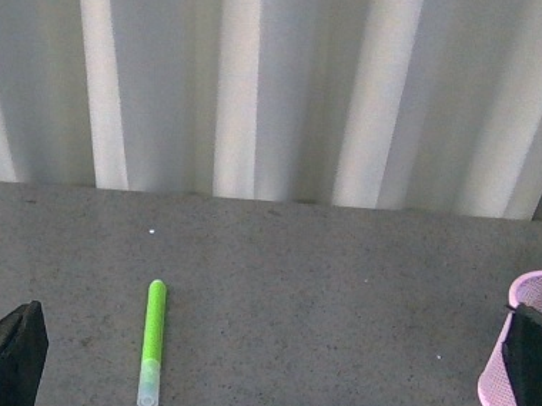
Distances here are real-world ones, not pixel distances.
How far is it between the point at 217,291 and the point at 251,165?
0.177m

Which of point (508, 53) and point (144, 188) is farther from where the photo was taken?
point (144, 188)

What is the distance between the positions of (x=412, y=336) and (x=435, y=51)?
0.955 ft

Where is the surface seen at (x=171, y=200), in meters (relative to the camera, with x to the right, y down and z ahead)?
(-0.121, -0.003, 0.683)

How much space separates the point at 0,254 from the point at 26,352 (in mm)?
526

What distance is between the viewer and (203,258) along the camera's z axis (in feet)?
1.924

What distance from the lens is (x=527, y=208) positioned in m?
0.718

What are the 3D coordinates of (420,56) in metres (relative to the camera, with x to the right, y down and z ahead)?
(0.151, -0.150, 0.597)

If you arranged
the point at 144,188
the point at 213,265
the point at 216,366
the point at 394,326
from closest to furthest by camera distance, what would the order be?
the point at 216,366
the point at 394,326
the point at 213,265
the point at 144,188

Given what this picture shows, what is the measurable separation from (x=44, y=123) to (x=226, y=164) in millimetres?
236

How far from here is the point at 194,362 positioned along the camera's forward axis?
459 mm

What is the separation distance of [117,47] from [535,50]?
0.436m

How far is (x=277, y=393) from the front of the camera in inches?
17.40

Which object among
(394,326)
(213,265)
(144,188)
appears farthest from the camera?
(144,188)

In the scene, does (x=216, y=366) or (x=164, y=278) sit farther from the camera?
(x=164, y=278)

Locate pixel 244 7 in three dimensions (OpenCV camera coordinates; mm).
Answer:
(-27, -195, 569)

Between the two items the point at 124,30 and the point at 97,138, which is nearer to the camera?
the point at 124,30

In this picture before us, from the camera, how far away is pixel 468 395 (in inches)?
18.31

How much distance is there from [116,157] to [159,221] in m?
0.100

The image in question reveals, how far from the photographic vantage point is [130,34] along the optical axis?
585 millimetres

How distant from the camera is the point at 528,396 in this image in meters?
0.097

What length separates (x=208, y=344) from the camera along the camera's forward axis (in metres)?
0.480

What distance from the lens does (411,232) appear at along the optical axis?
0.671m
